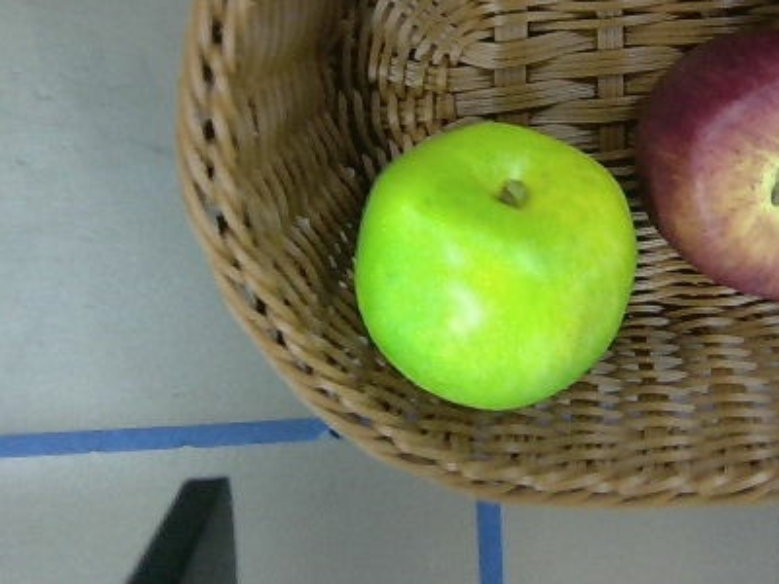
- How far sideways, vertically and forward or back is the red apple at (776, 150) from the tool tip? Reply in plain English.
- To get to the red apple at (776, 150): 77 millimetres to the right, 53 millimetres up and 84 millimetres forward.
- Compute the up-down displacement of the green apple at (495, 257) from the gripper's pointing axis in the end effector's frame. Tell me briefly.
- Moving 23 millimetres up aligns it.
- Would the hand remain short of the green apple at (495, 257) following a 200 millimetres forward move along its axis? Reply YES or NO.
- NO.
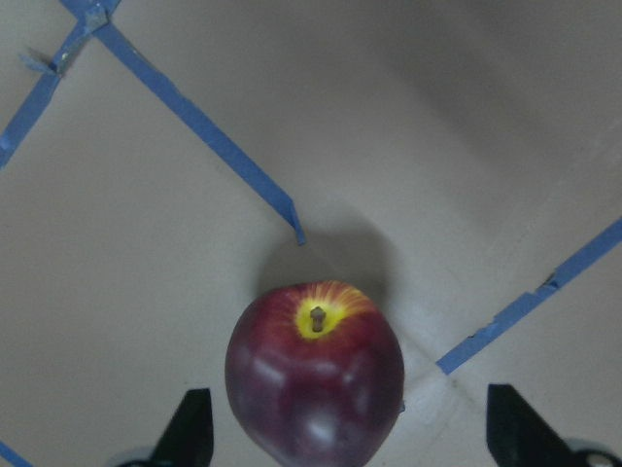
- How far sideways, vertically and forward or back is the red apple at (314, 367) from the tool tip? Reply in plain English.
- To get to the red apple at (314, 367): 11 millimetres to the left, 7 millimetres up and 9 millimetres forward.
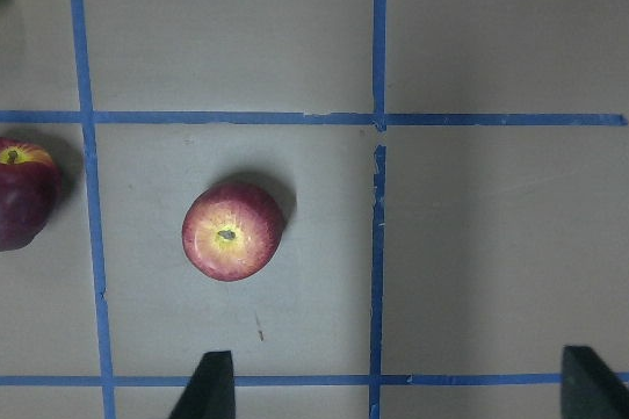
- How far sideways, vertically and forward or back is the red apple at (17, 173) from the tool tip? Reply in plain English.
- To get to the red apple at (17, 173): 263 millimetres to the left, 25 millimetres up and 242 millimetres forward.
